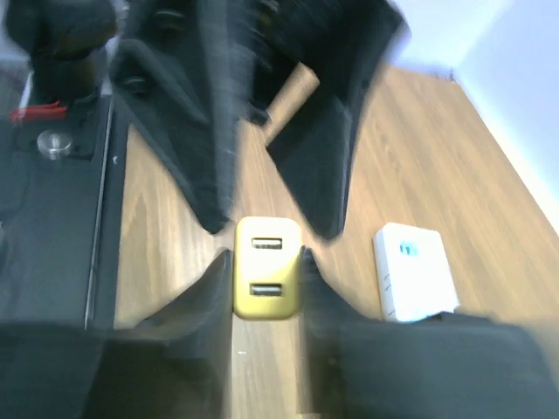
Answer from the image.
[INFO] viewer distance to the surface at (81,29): 0.310 m
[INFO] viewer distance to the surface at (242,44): 0.121 m
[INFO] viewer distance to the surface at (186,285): 0.331 m
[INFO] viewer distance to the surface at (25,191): 0.328 m
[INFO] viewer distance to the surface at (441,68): 0.823 m
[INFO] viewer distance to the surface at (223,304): 0.095 m
